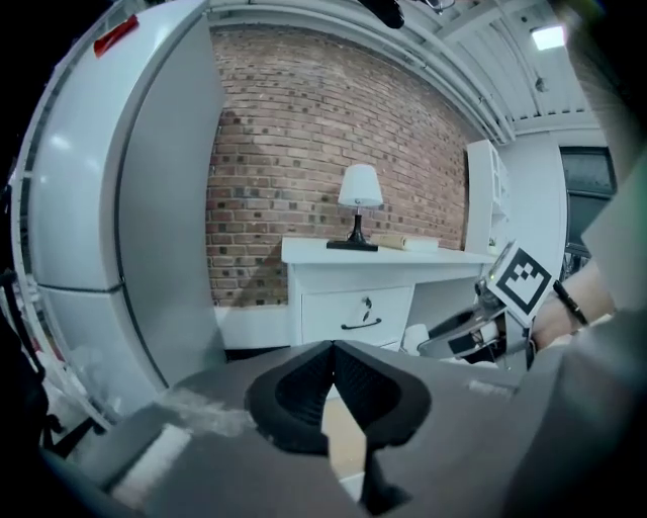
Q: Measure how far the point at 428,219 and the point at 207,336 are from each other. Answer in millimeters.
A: About 1564 mm, straight-line.
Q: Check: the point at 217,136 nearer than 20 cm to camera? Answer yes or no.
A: no
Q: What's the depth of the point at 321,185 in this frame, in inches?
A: Approximately 29.9 in.
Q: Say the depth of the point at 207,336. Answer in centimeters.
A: Close to 54.9 cm.
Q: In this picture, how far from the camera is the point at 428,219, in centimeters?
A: About 103.6 cm.
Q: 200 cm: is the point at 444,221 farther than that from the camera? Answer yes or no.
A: no
